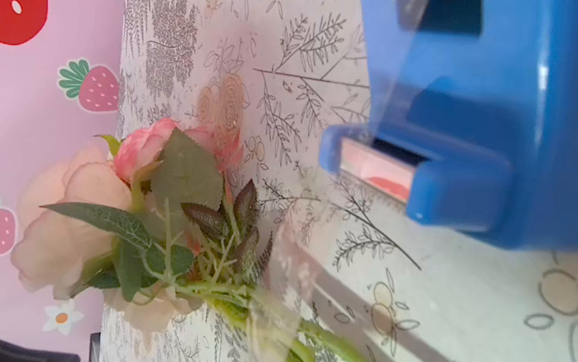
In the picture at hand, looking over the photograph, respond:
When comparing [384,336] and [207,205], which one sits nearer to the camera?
[384,336]

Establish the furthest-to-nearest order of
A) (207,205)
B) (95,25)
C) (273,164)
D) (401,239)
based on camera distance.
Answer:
(95,25), (207,205), (273,164), (401,239)

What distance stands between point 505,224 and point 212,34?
243 millimetres

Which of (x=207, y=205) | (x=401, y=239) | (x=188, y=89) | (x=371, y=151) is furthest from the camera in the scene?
(x=188, y=89)

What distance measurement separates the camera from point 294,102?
204 millimetres

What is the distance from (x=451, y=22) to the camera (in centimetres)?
9.1

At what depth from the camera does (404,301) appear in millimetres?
148

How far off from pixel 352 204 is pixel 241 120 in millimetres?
107

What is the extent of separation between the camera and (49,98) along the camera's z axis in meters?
0.60

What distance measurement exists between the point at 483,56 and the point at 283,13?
0.14 metres

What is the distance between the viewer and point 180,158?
26.0 cm

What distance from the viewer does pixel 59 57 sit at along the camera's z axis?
0.59m

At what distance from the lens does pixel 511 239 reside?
92 mm

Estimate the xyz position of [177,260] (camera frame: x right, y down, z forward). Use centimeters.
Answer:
(-5.4, 3.5, 20.8)

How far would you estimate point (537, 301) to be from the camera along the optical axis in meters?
0.11

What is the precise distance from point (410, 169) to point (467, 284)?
5.7 cm

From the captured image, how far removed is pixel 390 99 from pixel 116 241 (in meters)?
0.16

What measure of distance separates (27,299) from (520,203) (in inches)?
30.04

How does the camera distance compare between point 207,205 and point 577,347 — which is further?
point 207,205

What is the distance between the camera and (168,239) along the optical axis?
0.21m

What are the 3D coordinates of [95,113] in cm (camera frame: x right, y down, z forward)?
(-29.3, -9.6, 63.7)

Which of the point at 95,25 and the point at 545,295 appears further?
the point at 95,25

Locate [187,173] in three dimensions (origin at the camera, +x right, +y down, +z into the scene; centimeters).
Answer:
(-6.1, -0.4, 25.6)
